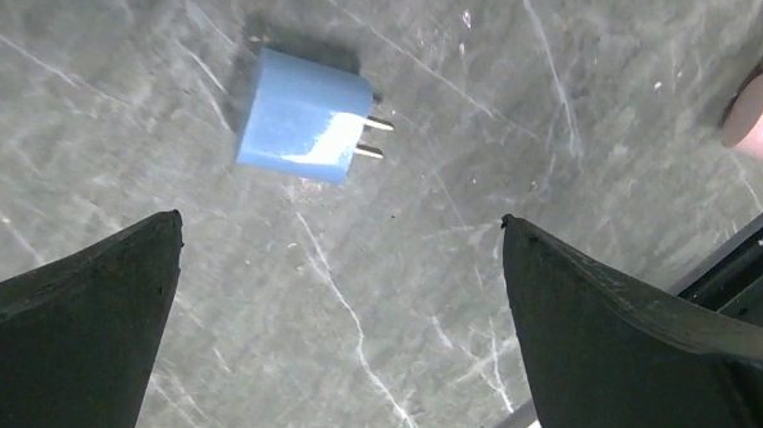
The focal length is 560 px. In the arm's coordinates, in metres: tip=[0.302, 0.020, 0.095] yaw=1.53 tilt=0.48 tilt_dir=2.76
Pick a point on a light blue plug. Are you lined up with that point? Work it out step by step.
Light blue plug: at (309, 110)
Where the gripper would land: (319, 137)
Error right in the image ≈ -0.003 m
Error up in the image ≈ 0.011 m
Image right, in the arm's axes = (cos(yaw), sin(yaw)) = (cos(1.53), sin(1.53)) = (0.041, 0.999)
Image up, in the arm's axes = (-sin(yaw), cos(yaw)) = (-0.999, 0.041)
Move = error right × image right + error up × image up = -0.003 × (0.041, 0.999) + 0.011 × (-0.999, 0.041) = (-0.011, -0.003) m
Goal = tip + move = (0.302, 0.020) + (-0.011, -0.003) = (0.291, 0.017) m
Distance to move = √((-0.011)² + (-0.003)²) = 0.011 m
Lined up (within 0.02 m)? 0.011 < 0.02, so yes
